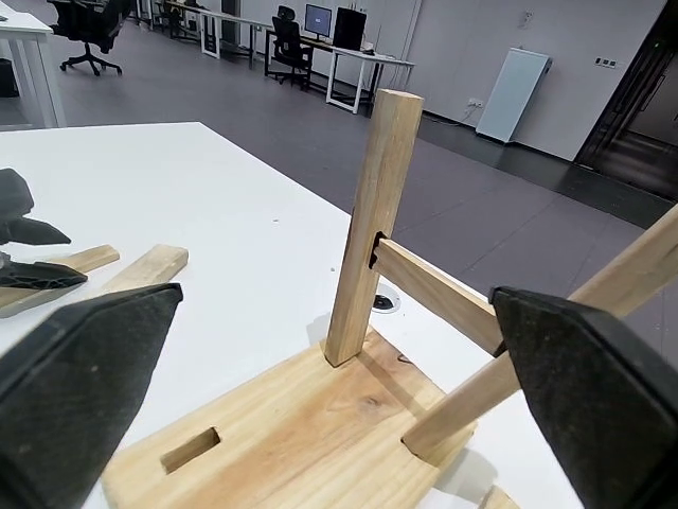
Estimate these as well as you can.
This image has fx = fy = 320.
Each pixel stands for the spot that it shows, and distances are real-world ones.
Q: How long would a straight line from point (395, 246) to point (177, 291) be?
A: 15.6 centimetres
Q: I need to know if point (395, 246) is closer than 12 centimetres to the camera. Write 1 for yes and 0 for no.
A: 0
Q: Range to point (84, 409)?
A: 6.0 centimetres
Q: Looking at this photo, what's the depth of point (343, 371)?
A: 27.6 centimetres
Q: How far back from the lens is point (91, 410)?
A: 6.2 centimetres
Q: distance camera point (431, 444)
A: 22.2 centimetres
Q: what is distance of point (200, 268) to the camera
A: 39.0 centimetres
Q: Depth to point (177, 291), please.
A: 9.6 centimetres
